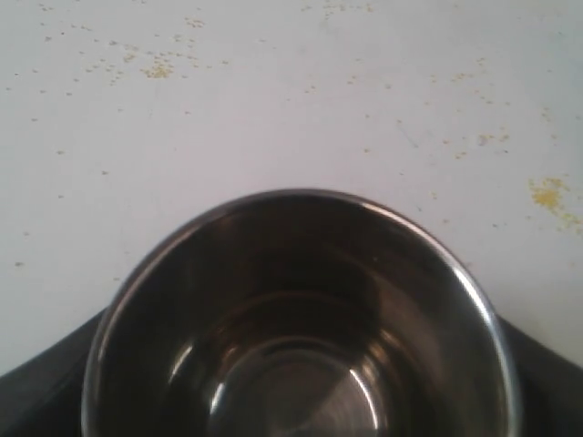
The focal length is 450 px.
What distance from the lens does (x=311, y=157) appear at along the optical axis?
0.196 metres

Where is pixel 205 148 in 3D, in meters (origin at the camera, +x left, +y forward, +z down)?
(0.037, 0.195, -0.022)

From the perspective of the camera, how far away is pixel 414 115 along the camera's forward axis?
0.713 ft

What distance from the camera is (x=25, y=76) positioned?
0.215 m

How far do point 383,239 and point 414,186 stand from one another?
10.2cm

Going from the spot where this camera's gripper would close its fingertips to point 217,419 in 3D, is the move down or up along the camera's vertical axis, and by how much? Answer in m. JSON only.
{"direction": "down", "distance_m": 0.026}

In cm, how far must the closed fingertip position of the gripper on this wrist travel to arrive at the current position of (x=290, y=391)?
2.0

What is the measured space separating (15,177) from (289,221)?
13.8 cm

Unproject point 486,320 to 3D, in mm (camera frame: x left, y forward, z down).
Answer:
(-39, 90, 24)

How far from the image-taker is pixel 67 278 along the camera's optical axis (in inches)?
6.14

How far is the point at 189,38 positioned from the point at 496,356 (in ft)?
0.712

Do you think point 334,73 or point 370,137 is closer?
point 370,137

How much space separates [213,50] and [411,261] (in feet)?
0.597

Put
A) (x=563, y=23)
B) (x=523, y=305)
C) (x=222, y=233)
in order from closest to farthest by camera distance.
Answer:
(x=222, y=233) → (x=523, y=305) → (x=563, y=23)

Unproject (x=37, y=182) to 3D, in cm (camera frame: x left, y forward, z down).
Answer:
(10.0, 17.9, -0.6)

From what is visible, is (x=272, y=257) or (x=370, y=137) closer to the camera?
(x=272, y=257)

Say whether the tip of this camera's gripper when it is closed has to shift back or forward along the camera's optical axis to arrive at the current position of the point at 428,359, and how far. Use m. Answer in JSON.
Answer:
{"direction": "back", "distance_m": 0.019}

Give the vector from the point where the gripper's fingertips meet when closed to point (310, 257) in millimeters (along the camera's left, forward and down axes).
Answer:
(-3, -13, -18)

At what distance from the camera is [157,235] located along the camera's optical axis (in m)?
0.168

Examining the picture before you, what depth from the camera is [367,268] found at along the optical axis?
0.104m

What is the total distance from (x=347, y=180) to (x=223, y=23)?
127mm

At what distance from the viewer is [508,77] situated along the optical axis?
0.787 ft

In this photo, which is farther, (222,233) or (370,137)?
(370,137)

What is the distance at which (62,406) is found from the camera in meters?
0.069

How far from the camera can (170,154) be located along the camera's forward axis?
19.2 cm

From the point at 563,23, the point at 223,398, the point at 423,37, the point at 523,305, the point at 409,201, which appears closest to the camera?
the point at 223,398

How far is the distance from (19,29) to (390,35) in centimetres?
20.0
